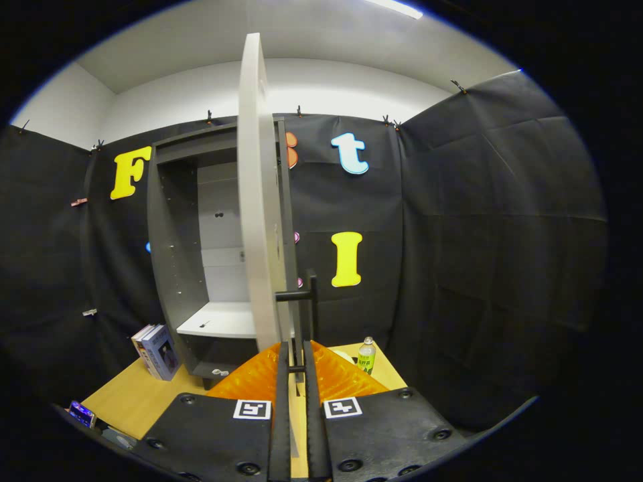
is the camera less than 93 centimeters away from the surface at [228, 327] Yes.
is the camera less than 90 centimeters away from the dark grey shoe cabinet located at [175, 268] Yes.
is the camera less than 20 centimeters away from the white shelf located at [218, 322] No.
